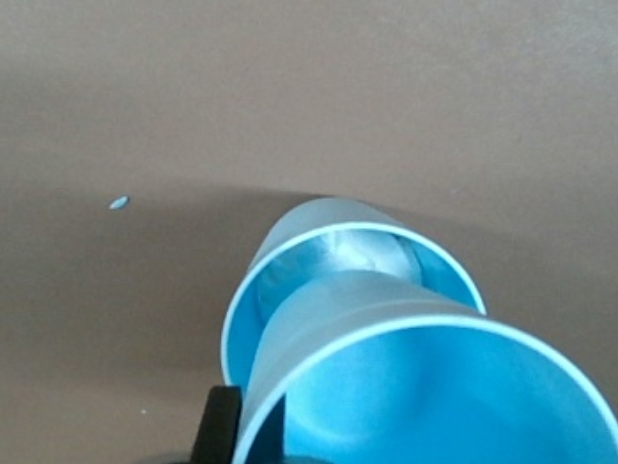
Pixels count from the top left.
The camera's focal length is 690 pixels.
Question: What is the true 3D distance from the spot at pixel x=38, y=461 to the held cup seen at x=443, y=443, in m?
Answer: Somewhere around 0.183 m.

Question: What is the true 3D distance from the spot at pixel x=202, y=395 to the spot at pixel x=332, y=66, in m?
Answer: Somewhere around 0.143 m.

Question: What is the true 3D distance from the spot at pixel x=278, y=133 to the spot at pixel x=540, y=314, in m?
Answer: Somewhere around 0.129 m.

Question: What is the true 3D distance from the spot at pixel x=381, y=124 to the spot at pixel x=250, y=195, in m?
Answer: Somewhere around 0.057 m.

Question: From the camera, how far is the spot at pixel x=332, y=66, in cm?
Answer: The depth is 25.4 cm.

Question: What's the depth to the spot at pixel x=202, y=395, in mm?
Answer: Looks like 285 mm.

